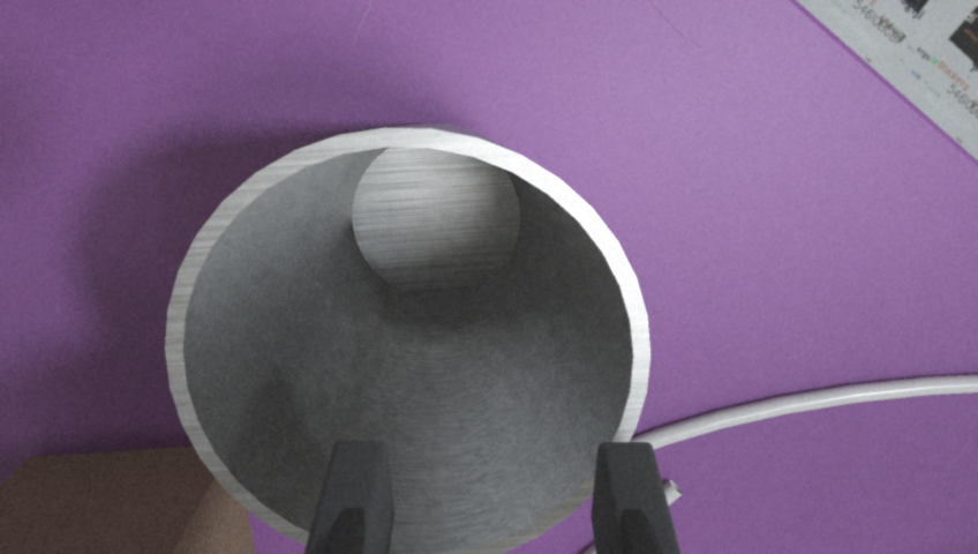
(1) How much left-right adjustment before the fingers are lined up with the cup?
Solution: 24 mm to the left
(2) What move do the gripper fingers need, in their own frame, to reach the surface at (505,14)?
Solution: 3 mm to the right; 52 mm up; 134 mm forward
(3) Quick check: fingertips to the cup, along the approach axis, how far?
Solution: 85 mm
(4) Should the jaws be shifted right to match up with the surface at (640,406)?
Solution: yes
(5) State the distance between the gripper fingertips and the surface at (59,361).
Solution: 189 mm
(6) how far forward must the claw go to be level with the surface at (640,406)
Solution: 11 mm
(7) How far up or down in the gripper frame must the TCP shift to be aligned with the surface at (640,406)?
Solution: 7 mm up
